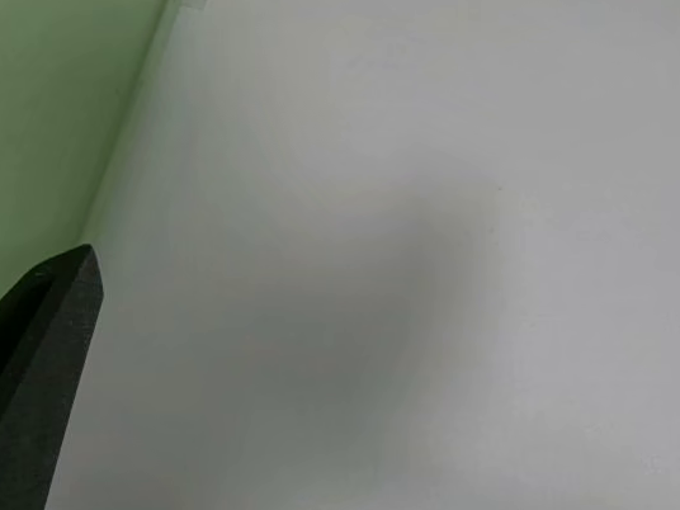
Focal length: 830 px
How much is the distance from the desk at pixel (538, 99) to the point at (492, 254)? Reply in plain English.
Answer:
Roughly 0.051 meters in a straight line.
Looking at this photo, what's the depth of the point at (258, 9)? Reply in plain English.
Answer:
The camera is 0.249 meters from the point at (258, 9).
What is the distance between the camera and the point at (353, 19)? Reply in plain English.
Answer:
Depth: 0.251 meters.
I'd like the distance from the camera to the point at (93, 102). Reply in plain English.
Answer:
Somewhere near 0.234 meters.
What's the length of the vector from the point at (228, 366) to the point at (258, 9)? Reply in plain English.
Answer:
Looks like 0.106 meters.
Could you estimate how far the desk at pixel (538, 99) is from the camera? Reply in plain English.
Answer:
Maybe 0.253 meters.
